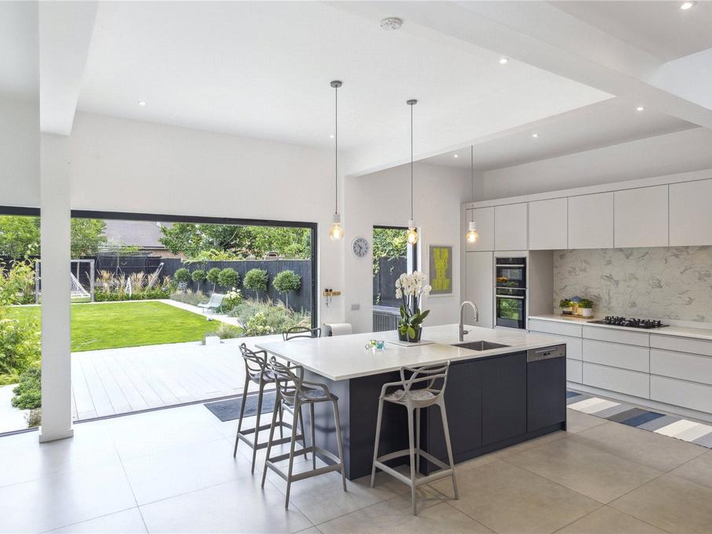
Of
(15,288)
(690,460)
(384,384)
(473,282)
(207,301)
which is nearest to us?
(384,384)

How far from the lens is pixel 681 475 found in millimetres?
3357

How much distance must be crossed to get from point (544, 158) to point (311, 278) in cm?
352

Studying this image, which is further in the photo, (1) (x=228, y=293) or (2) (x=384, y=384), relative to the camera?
(1) (x=228, y=293)

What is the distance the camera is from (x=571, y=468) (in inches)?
137

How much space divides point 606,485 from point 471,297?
3930 mm

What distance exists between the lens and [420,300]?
22.2 feet

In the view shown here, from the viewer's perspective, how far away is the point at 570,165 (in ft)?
19.8

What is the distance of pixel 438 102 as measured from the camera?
432 centimetres

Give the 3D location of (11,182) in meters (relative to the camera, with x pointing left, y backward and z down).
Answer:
(3.00, -4.17, -0.74)

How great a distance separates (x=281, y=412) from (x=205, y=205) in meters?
2.64

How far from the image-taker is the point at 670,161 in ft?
16.6

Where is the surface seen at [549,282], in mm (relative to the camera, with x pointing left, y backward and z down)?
(-2630, -6364, 208)

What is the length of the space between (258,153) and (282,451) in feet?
10.8

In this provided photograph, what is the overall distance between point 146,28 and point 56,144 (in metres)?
1.79

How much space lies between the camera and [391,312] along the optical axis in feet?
21.9

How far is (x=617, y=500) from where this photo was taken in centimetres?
301

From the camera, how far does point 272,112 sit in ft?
14.9

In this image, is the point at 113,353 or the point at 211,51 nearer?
the point at 211,51

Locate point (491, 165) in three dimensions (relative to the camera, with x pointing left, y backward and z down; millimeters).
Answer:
(-1971, -6822, -1472)

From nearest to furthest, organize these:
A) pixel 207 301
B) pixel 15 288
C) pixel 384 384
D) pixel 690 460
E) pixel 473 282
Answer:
1. pixel 384 384
2. pixel 690 460
3. pixel 15 288
4. pixel 207 301
5. pixel 473 282

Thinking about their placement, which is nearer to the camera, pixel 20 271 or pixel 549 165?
pixel 20 271

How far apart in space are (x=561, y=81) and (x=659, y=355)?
297 cm
